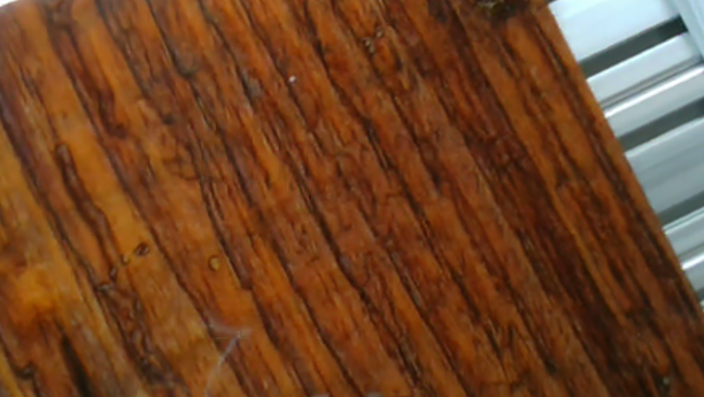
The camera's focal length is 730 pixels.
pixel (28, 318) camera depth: 0.33 m
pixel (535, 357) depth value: 0.33 m
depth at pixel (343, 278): 0.33 m
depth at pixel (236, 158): 0.33 m
